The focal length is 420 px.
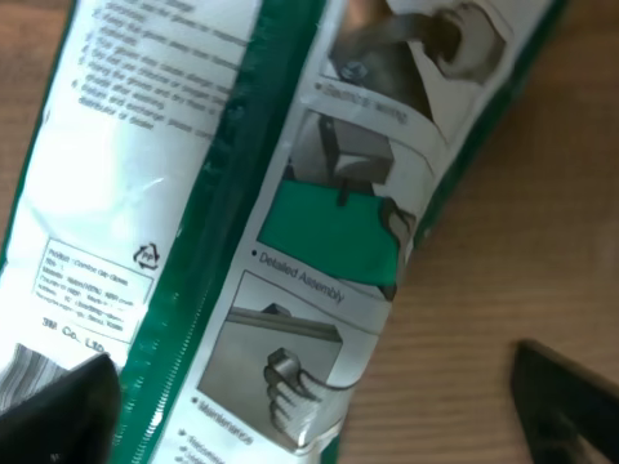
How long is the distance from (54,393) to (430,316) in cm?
11.8

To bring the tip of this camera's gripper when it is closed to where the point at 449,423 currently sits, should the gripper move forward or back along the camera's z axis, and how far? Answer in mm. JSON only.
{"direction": "forward", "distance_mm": 65}

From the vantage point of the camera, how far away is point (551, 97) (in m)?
0.142

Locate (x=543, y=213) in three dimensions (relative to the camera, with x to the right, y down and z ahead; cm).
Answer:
(8.3, -0.7, 14.9)

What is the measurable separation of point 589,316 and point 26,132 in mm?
206

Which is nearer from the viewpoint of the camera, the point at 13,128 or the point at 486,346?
the point at 13,128

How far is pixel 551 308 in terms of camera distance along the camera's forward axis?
15.5cm

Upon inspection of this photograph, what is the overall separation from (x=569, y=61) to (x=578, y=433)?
0.123m

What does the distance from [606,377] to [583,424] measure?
122 mm

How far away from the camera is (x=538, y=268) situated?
0.499ft

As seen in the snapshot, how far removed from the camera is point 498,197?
0.479 ft

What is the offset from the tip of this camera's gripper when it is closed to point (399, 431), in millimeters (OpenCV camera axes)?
(35, 41, 63)

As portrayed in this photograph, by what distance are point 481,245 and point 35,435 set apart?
136 mm

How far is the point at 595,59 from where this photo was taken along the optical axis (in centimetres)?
14.1

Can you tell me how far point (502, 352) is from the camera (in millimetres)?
157

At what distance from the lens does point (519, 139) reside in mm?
143

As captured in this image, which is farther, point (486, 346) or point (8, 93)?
point (486, 346)

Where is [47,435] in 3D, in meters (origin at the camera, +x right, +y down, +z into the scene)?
(-0.042, 0.033, 0.066)

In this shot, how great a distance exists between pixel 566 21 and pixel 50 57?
0.542 feet

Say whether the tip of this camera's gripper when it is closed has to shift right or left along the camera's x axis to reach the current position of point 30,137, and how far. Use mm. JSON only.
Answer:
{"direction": "left", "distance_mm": 86}

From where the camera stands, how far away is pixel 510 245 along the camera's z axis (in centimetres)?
14.9

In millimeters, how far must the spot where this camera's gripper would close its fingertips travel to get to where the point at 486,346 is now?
91

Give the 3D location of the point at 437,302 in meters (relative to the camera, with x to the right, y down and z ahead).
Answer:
(0.046, 0.025, 0.151)

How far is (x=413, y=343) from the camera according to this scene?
152 millimetres
